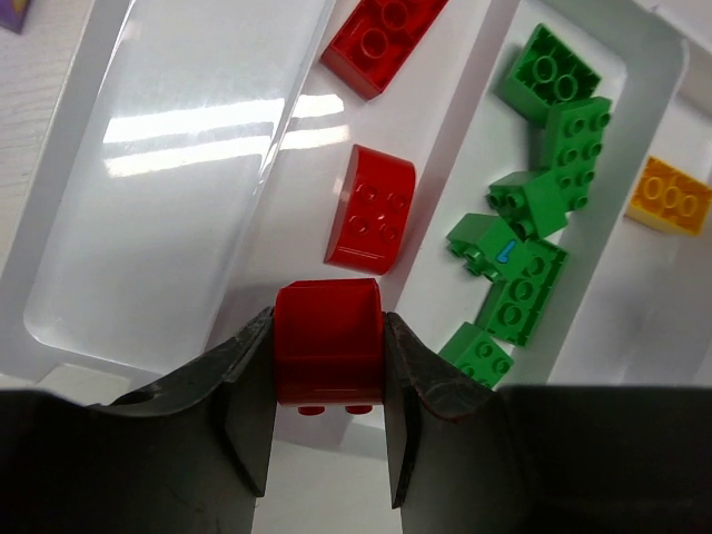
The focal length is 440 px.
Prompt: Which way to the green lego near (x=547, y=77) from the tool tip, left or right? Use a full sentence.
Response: The lateral correction needed for the green lego near (x=547, y=77) is to the right.

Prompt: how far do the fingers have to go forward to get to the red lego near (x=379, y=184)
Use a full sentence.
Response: The red lego near (x=379, y=184) lies ahead of the gripper tips, along the gripper axis, by 86 mm.

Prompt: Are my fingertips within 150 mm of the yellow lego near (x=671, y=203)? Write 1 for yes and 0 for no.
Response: 0

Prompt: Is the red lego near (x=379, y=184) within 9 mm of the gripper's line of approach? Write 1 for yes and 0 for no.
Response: 0

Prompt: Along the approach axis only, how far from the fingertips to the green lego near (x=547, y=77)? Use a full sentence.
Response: Only counting the approach direction, the green lego near (x=547, y=77) is forward of the fingertip plane by 140 mm.

